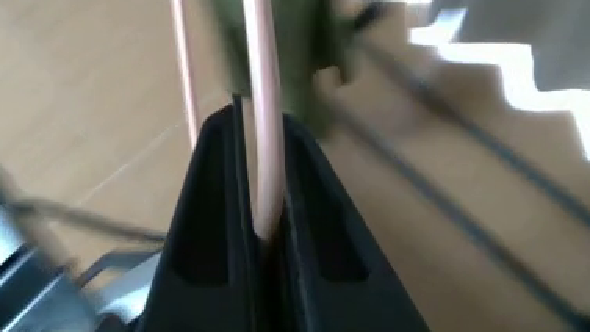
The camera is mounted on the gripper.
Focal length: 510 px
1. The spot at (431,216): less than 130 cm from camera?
Yep
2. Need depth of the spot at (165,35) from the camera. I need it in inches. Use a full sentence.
Relative to the camera, the spot at (165,35) sits at a depth of 49 in.
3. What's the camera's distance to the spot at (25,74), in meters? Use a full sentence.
The distance between the lens and the spot at (25,74) is 1.25 m.
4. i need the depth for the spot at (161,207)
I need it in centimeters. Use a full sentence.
The spot at (161,207) sits 108 cm from the camera.
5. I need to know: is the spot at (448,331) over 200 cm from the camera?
Nope
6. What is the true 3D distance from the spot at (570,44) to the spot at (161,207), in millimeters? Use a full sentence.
The vector from the spot at (570,44) to the spot at (161,207) has a length of 831 mm.
